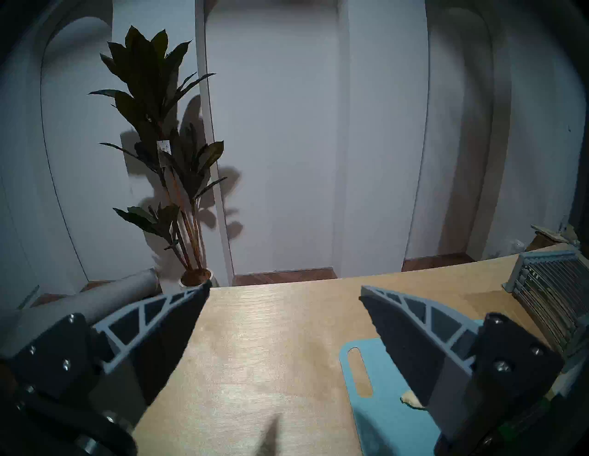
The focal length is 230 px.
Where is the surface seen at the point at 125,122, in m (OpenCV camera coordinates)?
(-0.906, -0.580, 1.105)

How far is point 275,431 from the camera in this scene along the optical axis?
21.9cm

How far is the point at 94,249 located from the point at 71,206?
1.258 feet

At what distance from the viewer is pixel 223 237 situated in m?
1.501

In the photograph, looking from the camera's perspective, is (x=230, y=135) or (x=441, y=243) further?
(x=441, y=243)

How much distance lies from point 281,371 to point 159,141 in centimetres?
111.1

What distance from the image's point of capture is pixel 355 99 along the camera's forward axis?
1177 mm

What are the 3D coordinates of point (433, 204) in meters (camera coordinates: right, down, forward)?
(1.156, -0.173, 1.693)

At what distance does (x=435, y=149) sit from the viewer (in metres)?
1.517

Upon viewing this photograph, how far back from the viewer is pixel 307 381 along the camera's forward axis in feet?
0.906

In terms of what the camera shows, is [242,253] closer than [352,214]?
No

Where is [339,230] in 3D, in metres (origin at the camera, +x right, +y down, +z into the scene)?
(0.357, 0.029, 1.570)

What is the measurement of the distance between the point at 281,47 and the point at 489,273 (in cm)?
147.6

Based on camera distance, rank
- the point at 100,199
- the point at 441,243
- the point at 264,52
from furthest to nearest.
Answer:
the point at 441,243 > the point at 100,199 > the point at 264,52

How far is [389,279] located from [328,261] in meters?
1.381

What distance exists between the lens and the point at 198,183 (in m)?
1.192

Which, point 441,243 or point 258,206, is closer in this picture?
point 258,206

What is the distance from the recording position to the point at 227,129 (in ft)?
4.475

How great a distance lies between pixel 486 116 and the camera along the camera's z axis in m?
1.434

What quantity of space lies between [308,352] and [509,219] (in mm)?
2238

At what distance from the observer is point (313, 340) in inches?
13.23

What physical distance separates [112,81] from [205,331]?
5.375 feet

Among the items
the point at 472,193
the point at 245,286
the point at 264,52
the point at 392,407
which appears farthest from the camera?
the point at 472,193
